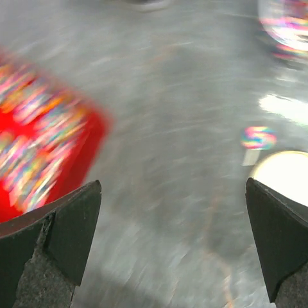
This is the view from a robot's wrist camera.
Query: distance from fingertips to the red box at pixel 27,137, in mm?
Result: 259
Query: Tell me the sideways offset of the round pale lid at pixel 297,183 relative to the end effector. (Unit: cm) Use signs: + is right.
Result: 13
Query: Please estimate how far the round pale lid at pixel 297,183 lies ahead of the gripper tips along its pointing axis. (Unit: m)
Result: 0.06
